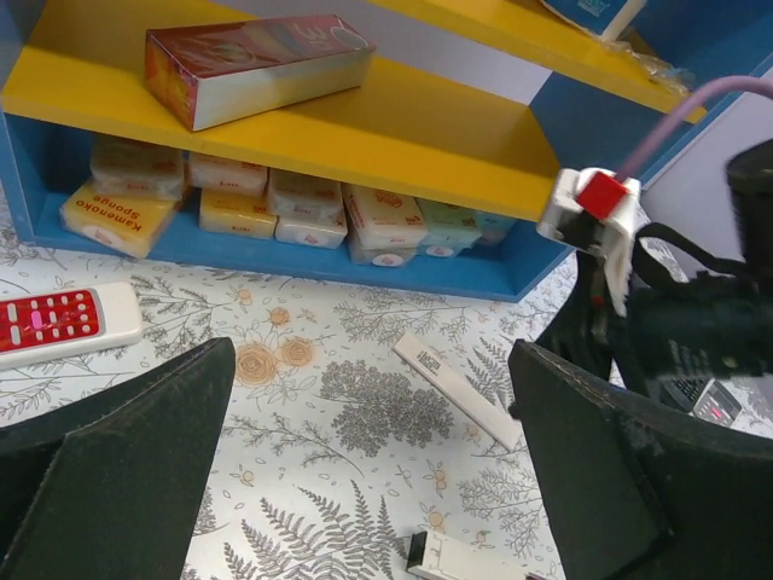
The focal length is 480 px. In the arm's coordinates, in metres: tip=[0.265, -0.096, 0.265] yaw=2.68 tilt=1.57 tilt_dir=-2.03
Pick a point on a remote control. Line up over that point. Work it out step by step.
Remote control: at (44, 326)
Going straight down, the gripper lands at: (231, 530)
Error right in the image ≈ -0.162 m
Error up in the image ≈ 0.114 m
Image right, in the arm's axes = (cos(yaw), sin(yaw)) = (cos(2.68), sin(2.68)) = (-0.895, 0.445)
Image up, in the arm's axes = (-sin(yaw), cos(yaw)) = (-0.445, -0.895)
Move = error right * image right + error up * image up = -0.162 * (-0.895, 0.445) + 0.114 * (-0.445, -0.895) = (0.094, -0.174) m
New position = tip + move = (0.265, -0.096) + (0.094, -0.174) = (0.359, -0.270) m
Distance to move = sqrt(0.094^2 + (-0.174)^2) = 0.198 m
Lined up to begin with (within 0.02 m)? 0.198 >= 0.02, so no
